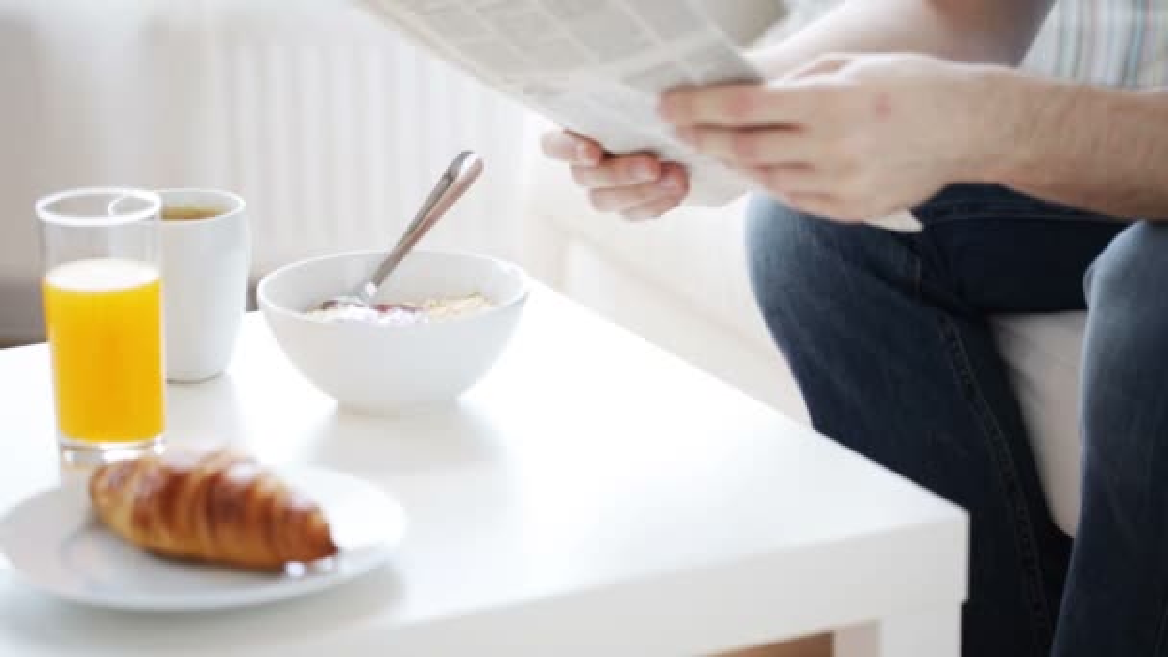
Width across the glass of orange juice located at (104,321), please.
5.9 centimetres.

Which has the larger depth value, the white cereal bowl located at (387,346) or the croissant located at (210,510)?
The white cereal bowl.

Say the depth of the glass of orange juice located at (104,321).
136.0 centimetres.

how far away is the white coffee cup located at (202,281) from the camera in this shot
152.0 centimetres.

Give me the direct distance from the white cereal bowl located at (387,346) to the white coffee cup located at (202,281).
14.5 centimetres.

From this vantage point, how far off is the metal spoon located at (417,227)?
156.1 centimetres.

